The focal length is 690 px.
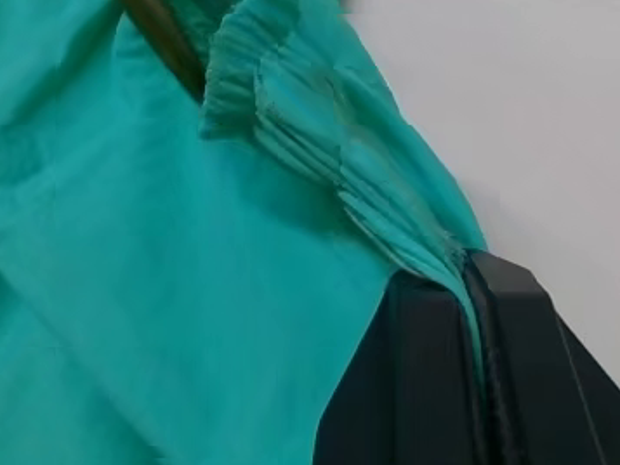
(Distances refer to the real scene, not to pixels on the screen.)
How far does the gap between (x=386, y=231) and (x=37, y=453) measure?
92 millimetres

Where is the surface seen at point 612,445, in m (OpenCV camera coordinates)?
(0.028, 0.020, 0.062)

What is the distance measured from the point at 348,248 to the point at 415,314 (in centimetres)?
3.3

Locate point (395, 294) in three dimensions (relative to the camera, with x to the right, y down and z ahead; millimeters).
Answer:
(10, 7, 80)

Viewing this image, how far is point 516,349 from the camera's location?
0.069 m

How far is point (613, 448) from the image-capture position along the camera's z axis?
62mm

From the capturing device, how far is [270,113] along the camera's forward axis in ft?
0.337

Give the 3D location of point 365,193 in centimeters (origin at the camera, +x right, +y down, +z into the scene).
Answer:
(0.8, -0.5, 9.3)

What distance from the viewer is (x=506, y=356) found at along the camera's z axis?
6.8cm

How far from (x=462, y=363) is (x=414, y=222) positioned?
2.6 centimetres

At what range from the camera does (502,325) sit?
7.1 cm

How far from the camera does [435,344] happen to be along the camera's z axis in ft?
0.233

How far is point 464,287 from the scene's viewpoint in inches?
3.20

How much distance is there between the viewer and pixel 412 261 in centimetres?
8.9

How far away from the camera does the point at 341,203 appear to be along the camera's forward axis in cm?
10.4
